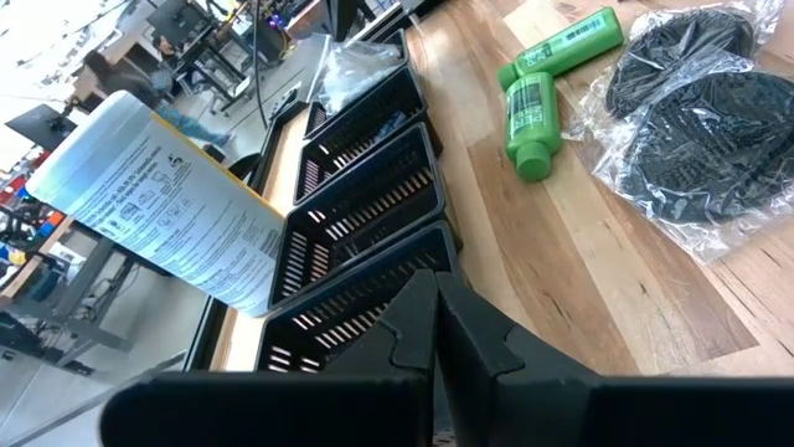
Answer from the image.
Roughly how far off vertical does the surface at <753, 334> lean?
about 90 deg

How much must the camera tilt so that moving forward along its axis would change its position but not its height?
about 34 deg

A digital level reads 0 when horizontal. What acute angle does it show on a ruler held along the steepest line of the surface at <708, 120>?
about 4 deg

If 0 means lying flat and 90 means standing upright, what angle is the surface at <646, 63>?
about 4 deg

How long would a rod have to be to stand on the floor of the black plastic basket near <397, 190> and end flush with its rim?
about 5.0 cm

